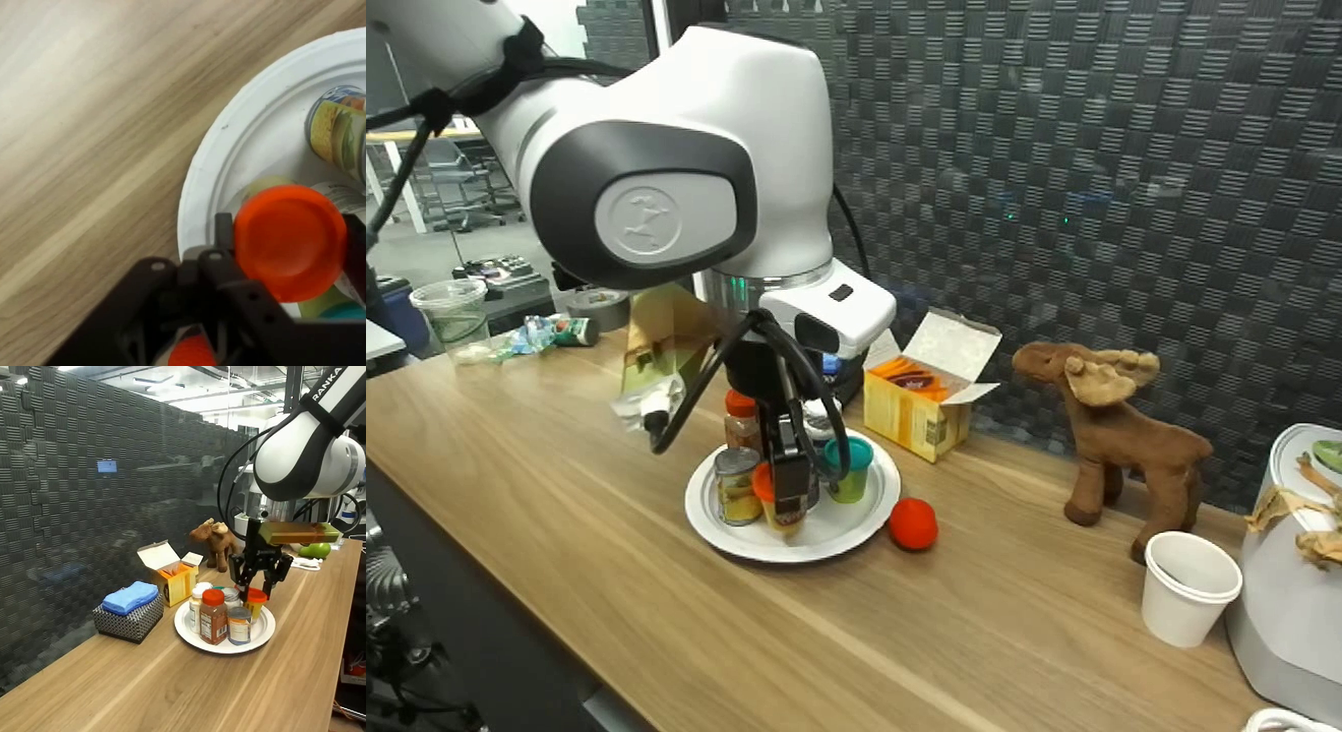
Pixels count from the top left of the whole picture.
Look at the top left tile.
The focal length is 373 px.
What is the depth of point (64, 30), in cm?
19.2
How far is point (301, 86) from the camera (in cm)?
20.1
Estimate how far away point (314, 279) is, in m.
0.16
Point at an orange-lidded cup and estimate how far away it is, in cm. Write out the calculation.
Position in the image: (291, 243)
Edge pixels: (290, 181), (290, 303)
Span in the image = 303 - 181 = 122 px
Real span ≈ 5.2 cm
Distance = focal length * real span / span in the image = 373 * 5.2 / 122 = 15.9 cm
